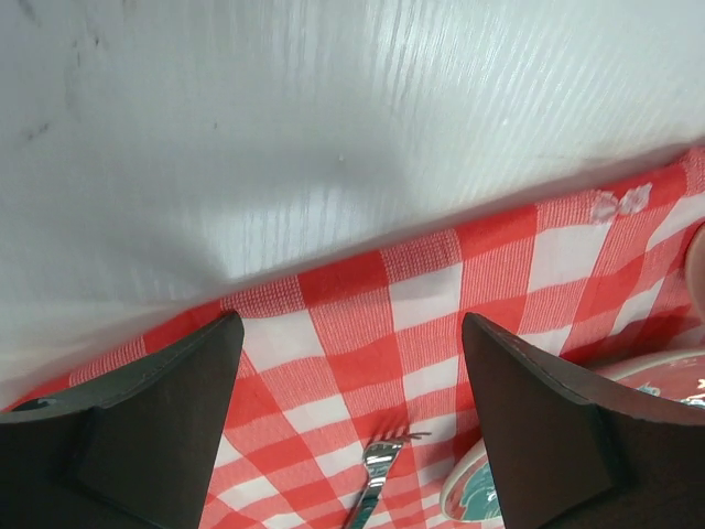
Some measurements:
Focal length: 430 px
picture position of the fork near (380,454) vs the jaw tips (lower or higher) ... Lower
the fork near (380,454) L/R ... Right
